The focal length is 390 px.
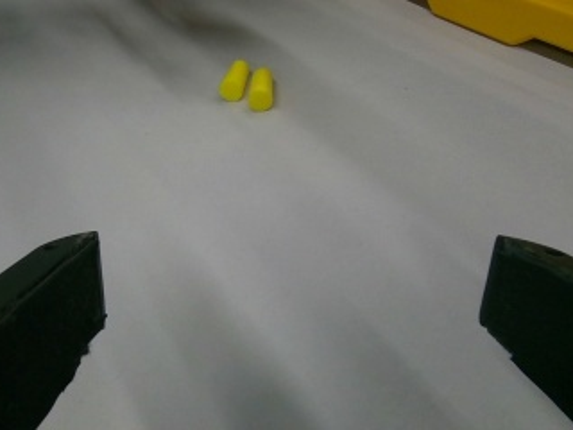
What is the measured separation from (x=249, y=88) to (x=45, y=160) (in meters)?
0.112

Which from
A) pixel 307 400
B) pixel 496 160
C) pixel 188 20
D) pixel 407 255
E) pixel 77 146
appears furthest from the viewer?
pixel 188 20

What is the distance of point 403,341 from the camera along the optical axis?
12.9 centimetres

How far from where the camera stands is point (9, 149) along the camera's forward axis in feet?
0.635

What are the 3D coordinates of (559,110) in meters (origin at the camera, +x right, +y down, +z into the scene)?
(0.120, -0.046, 0.182)

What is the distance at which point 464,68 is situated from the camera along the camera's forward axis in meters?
0.202

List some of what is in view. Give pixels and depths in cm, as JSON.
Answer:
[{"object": "earplugs", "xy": [262, 92], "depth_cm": 19.0}]

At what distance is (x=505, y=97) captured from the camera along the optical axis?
0.189m

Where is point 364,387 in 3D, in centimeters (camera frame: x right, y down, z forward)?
(2.4, 5.3, 12.2)

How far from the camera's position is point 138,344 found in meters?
0.133

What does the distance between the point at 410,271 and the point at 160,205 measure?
0.105 meters

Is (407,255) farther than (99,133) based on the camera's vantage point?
No

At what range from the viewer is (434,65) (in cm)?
20.6

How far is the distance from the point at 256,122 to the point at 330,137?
0.122ft

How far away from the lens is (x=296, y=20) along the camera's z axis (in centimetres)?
23.8

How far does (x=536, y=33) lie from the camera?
0.662 feet

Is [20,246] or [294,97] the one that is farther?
[294,97]

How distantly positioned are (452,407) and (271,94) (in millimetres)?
149
